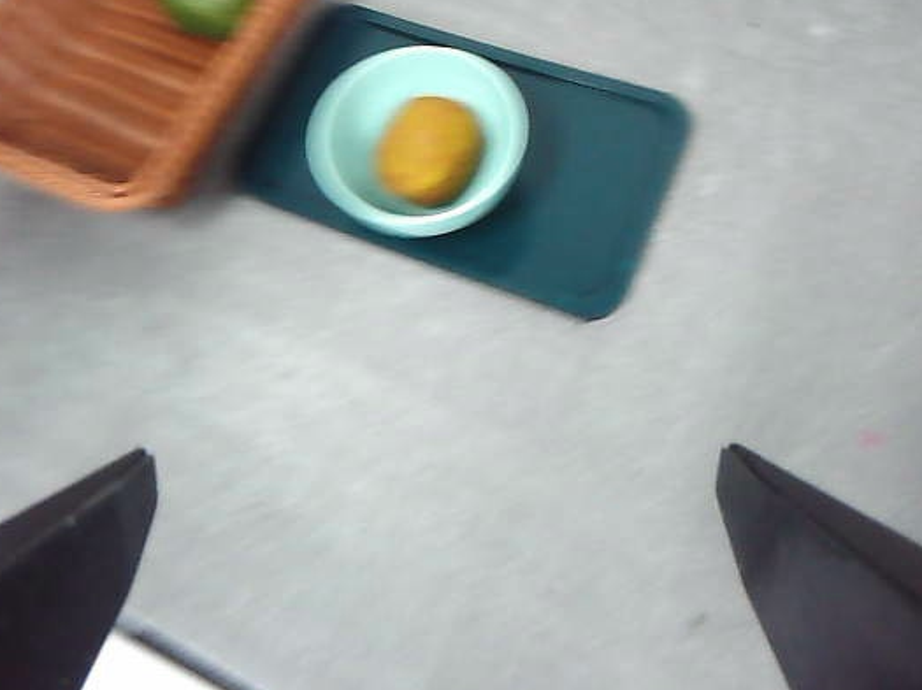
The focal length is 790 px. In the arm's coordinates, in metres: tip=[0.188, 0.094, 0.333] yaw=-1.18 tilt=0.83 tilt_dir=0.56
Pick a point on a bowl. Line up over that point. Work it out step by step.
Bowl: at (350, 141)
Going straight down, the gripper lands at: (537, 601)
Gap right in the picture ≈ -0.101 m
Gap up in the picture ≈ 0.257 m
Picture right, in the arm's axes = (cos(yaw), sin(yaw)) = (cos(-1.18), sin(-1.18)) = (0.381, -0.925)
Picture up, in the arm's axes = (-sin(yaw), cos(yaw)) = (0.925, 0.381)
Move = gap right × picture right + gap up × picture up = -0.101 × (0.381, -0.925) + 0.257 × (0.925, 0.381) = (0.199, 0.191) m
Target = tip + move = (0.188, 0.094) + (0.199, 0.191) = (0.387, 0.285) m
Length of the move = √(0.199² + 0.191²) = 0.276 m
Lined up to begin with (within 0.02 m)? 0.276 ≥ 0.02, so no
